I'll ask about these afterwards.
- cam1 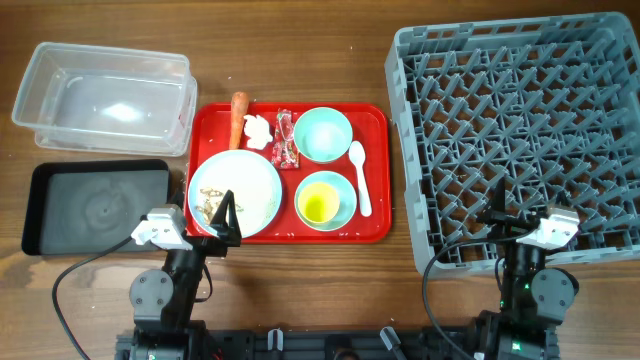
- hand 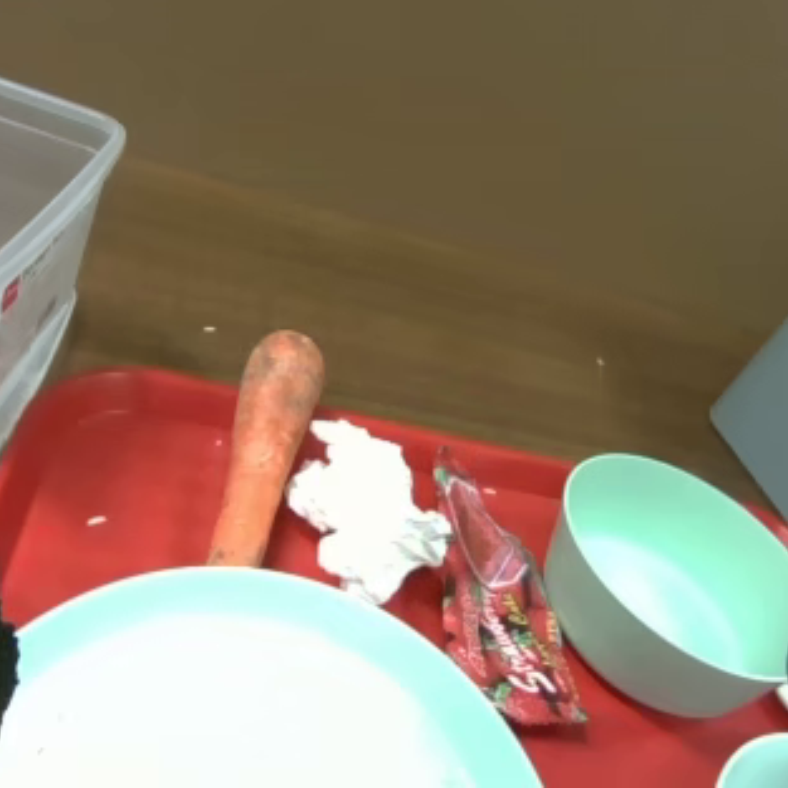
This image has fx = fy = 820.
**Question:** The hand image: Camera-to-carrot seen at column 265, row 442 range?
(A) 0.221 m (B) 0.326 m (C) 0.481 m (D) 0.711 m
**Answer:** B

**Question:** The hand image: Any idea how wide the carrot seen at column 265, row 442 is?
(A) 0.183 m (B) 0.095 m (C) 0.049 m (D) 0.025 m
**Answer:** D

